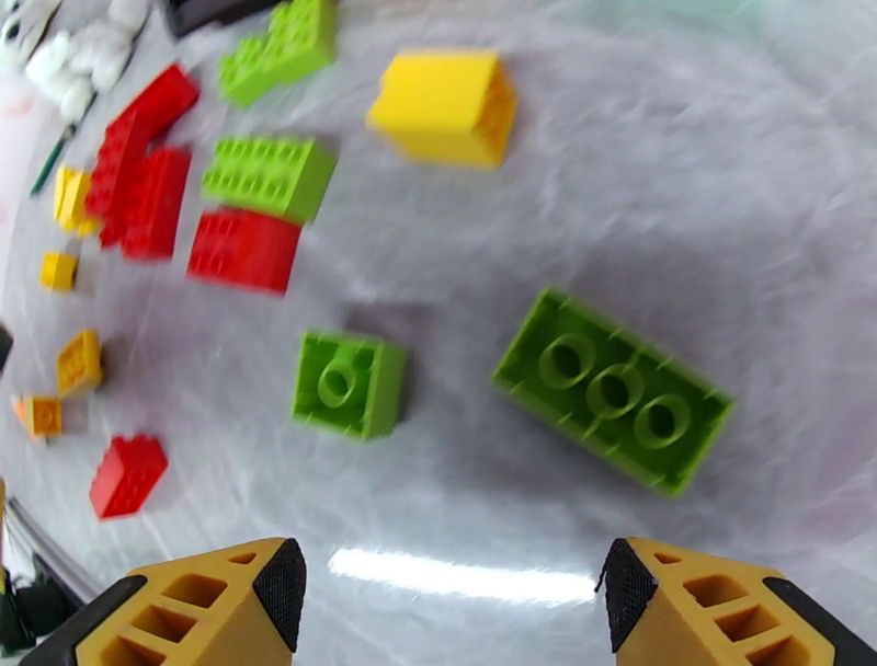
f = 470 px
From the camera's view, to catch the small green brick at column 348, row 383 before it topples sideways into the long green brick at column 613, row 389, put the support on its left or right side?
right
From the viewpoint of someone standing in front of the camera but facing toward the lens, on which side, right or left, does the small green brick at column 348, row 383 sit relative to the long green brick at column 613, row 389?
right
